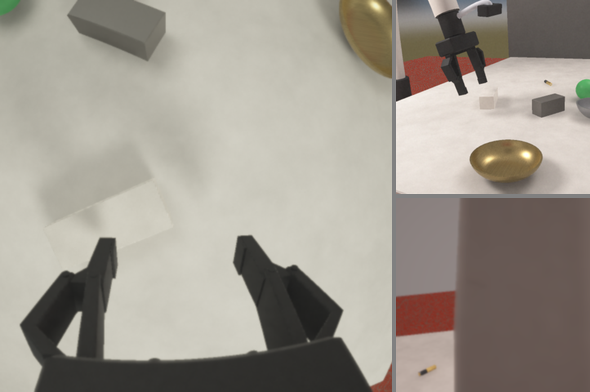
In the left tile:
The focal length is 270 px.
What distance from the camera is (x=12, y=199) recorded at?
0.22 meters

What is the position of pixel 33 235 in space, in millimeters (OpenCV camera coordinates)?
(-152, 37, 222)

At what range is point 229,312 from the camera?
252 mm

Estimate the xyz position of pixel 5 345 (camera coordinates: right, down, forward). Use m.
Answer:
(-0.216, 0.182, 0.230)

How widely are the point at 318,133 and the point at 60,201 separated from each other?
0.25 meters

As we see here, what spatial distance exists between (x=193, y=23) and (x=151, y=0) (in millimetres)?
47

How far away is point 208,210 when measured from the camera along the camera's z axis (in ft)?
0.78

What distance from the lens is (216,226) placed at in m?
0.24

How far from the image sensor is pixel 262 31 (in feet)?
0.74

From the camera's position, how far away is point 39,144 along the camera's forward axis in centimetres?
21.4

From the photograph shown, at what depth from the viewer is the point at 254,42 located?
0.23 metres

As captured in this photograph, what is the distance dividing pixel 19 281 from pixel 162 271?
14.9cm

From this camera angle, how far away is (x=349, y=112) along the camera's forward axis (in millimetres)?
245

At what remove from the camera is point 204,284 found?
0.804 ft

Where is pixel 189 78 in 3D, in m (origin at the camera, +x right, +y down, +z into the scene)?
(-0.003, -0.102, 0.224)
